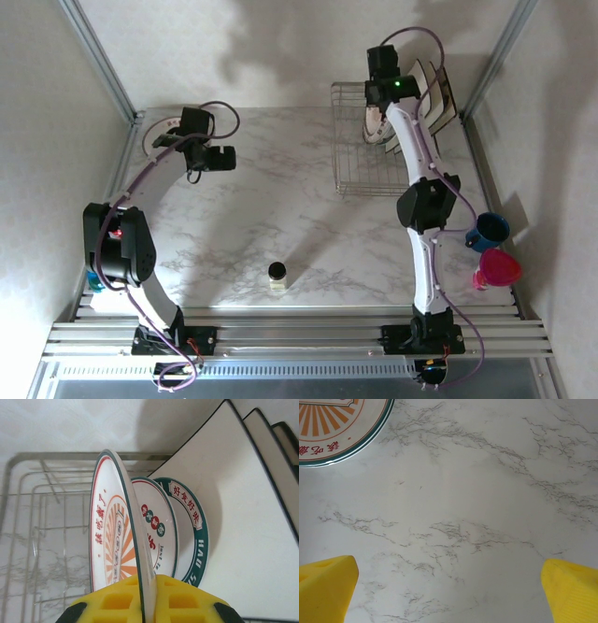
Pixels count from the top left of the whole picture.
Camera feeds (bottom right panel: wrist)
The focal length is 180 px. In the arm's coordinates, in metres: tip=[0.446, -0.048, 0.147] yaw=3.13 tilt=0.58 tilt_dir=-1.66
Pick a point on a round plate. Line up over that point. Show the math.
Round plate: pixel (331, 426)
Going straight down, the gripper lands at: (444, 540)
Error right in the picture: about -0.142 m
Error up in the picture: about 0.137 m
Picture right, in the arm's axes = (cos(yaw), sin(yaw)) = (cos(3.13), sin(3.13)) = (-1.000, 0.012)
Picture up, in the arm's axes = (-sin(yaw), cos(yaw)) = (-0.012, -1.000)
Move = error right * picture right + error up * picture up = -0.142 * (-1.000, 0.012) + 0.137 * (-0.012, -1.000) = (0.140, -0.139) m
Target = tip + move = (0.446, -0.048) + (0.140, -0.139) = (0.586, -0.187) m
Distance to move = sqrt(0.140^2 + (-0.139)^2) = 0.197 m
Lined up before moving (within 0.02 m)? 0.197 >= 0.02, so no
